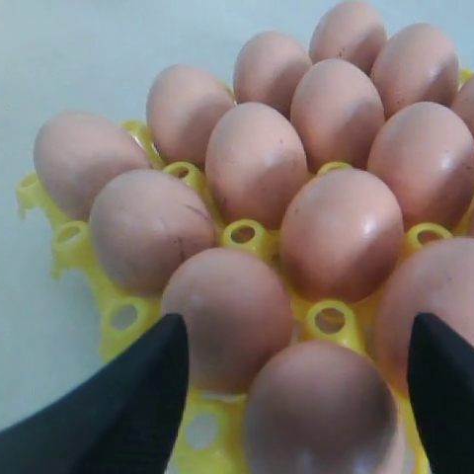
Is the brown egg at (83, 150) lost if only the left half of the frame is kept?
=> No.
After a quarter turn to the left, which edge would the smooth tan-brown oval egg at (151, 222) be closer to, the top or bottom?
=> Bottom.
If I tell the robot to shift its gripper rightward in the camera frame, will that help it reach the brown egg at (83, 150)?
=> No.
